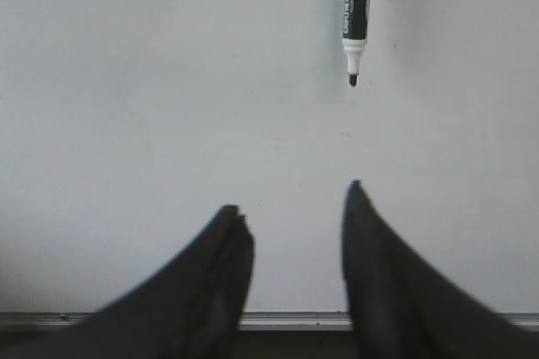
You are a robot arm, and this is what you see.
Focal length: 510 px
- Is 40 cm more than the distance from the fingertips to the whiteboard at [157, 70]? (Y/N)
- Y
